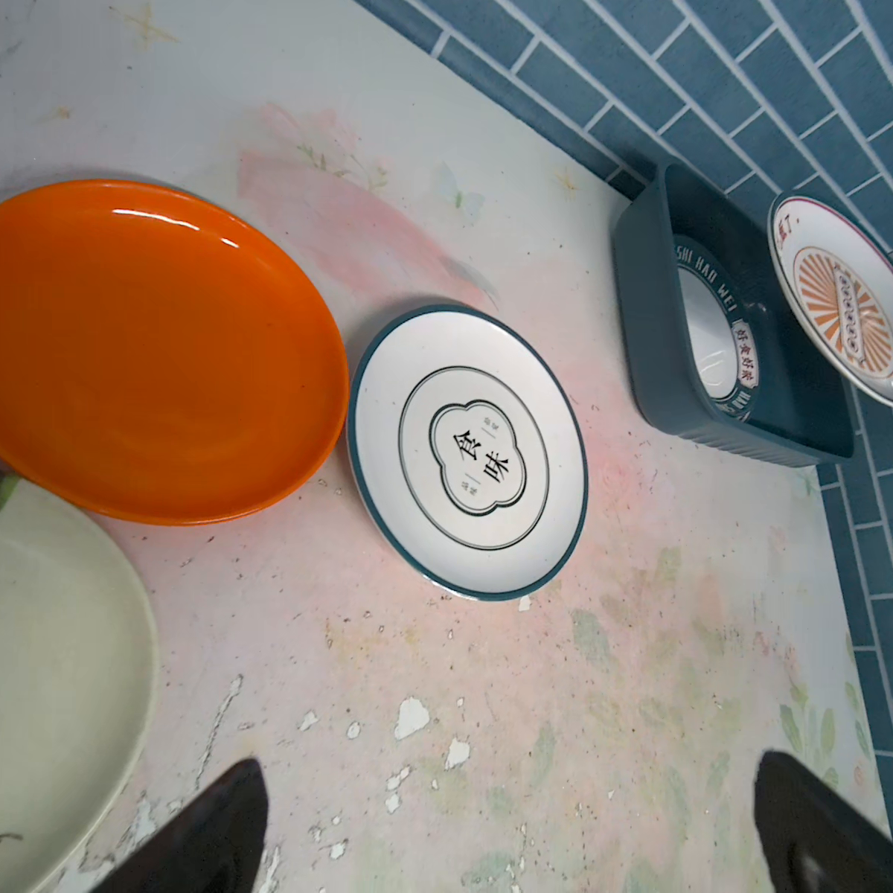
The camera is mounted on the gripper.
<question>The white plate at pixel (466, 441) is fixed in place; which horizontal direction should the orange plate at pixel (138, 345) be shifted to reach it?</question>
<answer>Right.</answer>
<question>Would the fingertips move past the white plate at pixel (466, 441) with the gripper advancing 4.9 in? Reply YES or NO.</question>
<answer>NO.</answer>
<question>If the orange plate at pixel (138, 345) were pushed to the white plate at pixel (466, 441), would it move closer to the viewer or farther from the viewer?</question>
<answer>Farther.</answer>
